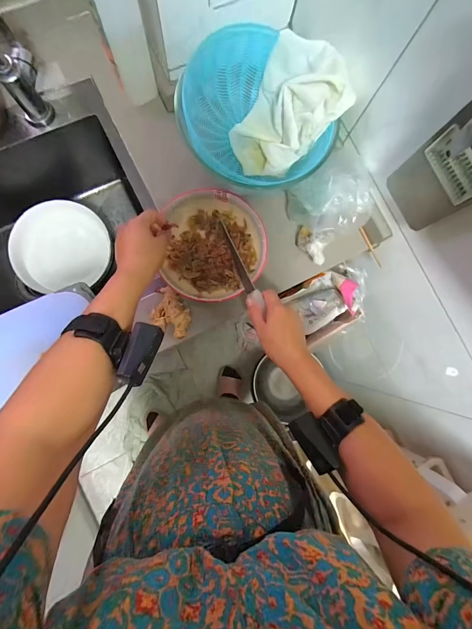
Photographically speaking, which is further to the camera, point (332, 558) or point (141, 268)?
point (141, 268)

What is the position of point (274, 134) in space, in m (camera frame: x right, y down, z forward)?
(0.070, -0.334, 0.538)

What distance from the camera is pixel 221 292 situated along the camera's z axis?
53.0 centimetres

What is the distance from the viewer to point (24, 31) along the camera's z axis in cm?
55.6

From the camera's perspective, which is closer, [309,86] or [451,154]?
[451,154]

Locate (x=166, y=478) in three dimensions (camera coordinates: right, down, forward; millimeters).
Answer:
(-87, 207, 366)

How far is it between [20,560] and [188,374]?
112.4 centimetres

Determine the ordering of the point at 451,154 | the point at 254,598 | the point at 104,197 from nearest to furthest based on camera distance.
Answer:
the point at 254,598
the point at 451,154
the point at 104,197

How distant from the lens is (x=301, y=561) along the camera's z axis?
23.2cm

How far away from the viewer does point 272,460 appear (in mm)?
431

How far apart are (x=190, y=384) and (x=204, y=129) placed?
1.030 m

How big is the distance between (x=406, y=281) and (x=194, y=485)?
0.549m

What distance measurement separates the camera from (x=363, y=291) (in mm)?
655

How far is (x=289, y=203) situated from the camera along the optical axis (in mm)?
569

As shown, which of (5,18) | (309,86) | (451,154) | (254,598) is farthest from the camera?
(5,18)

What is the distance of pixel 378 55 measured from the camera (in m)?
0.433

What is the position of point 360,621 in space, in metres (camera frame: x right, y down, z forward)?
(0.080, 0.197, 0.186)

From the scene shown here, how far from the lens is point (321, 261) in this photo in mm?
540

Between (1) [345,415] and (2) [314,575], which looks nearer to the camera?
(2) [314,575]

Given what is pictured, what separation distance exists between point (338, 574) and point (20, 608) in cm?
20.6

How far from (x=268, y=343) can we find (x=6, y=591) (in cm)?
34.2

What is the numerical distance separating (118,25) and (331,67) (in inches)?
13.00

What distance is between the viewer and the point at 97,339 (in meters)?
0.311
